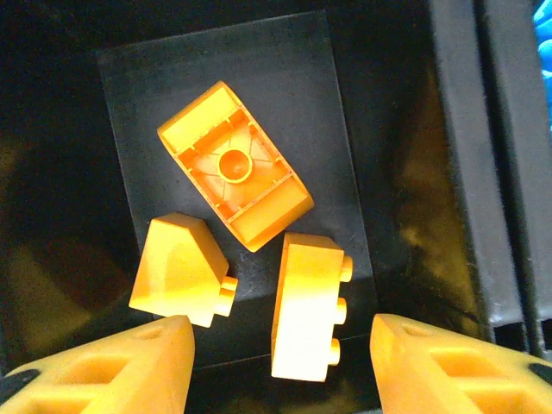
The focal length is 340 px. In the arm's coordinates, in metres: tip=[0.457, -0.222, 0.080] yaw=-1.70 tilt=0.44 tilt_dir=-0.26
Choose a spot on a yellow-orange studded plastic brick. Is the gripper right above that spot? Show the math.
Yellow-orange studded plastic brick: at (213, 138)
Going straight down, the gripper lands at: (277, 305)
Offset right in the image ≈ -0.023 m
Offset up in the image ≈ 0.060 m
Image right, in the arm's axes = (cos(yaw), sin(yaw)) = (cos(-1.70), sin(-1.70)) = (-0.129, -0.992)
Image up, in the arm's axes = (-sin(yaw), cos(yaw)) = (0.992, -0.129)
Move = offset right × image right + offset up × image up = -0.023 × (-0.129, -0.992) + 0.060 × (0.992, -0.129) = (0.062, 0.015) m
Goal = tip + move = (0.457, -0.222) + (0.062, 0.015) = (0.519, -0.207) m
Distance to move = √(0.062² + 0.015²) = 0.064 m
Lined up (within 0.02 m)? 0.064 ≥ 0.02, so no
